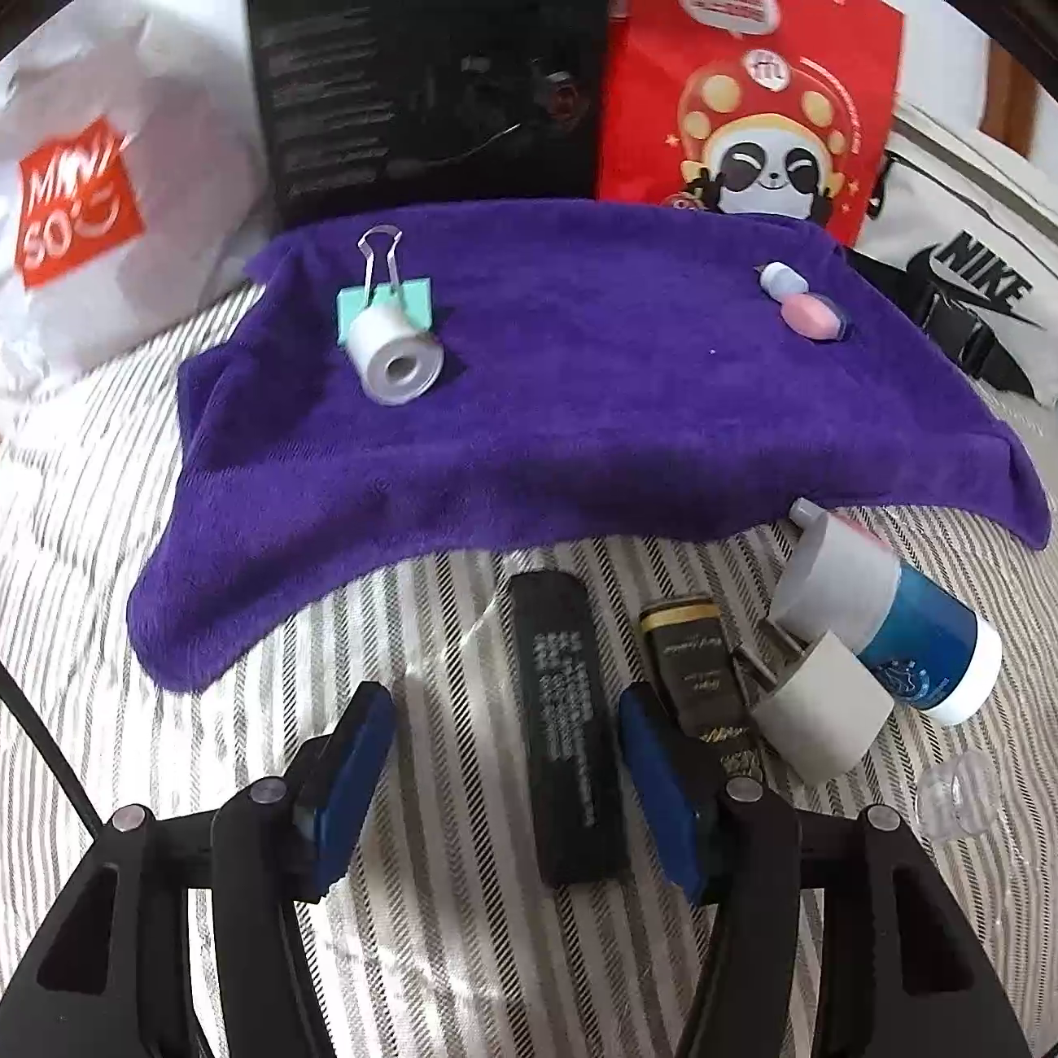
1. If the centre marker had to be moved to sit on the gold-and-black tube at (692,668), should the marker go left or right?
right
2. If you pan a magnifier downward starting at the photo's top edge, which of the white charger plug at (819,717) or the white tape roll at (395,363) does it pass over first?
the white tape roll
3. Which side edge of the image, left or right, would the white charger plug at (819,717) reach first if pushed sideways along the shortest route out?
right
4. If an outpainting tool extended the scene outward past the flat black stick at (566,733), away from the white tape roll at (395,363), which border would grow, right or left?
right
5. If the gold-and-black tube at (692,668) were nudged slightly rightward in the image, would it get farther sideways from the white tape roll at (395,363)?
yes
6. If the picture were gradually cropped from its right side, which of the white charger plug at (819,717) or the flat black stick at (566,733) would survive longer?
the flat black stick
